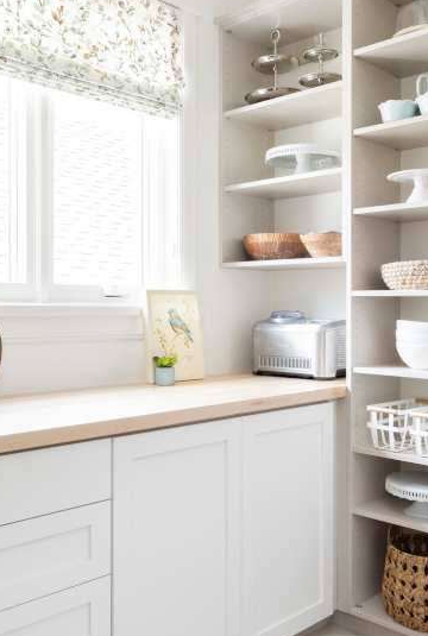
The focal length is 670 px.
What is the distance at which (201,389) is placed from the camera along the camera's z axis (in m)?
2.25

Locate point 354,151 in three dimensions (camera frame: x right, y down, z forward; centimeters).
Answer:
(48, -57, 238)

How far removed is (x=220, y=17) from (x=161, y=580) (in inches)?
86.0

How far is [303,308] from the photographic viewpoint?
2.89 m

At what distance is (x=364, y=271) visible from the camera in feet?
7.95

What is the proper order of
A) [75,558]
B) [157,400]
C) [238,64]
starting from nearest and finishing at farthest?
1. [75,558]
2. [157,400]
3. [238,64]

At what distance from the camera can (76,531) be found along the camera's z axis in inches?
59.5

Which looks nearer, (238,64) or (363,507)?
(363,507)

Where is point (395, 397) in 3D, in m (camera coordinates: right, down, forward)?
(0.68, 0.30, 2.56)

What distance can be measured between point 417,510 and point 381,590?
41 cm

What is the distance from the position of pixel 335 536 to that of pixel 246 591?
0.53 m

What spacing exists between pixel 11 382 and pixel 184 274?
0.87 meters

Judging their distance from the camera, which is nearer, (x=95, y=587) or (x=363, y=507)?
(x=95, y=587)

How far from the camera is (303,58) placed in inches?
105

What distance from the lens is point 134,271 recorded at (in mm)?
2536

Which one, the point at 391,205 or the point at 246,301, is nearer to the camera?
the point at 391,205

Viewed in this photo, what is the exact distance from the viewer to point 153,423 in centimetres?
168

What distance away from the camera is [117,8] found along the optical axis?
7.79 feet

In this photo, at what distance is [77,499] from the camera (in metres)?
1.51

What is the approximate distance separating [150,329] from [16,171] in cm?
71

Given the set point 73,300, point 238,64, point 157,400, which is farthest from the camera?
point 238,64

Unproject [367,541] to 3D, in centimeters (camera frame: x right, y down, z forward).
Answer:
(55, 81, 243)

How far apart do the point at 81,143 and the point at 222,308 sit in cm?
89
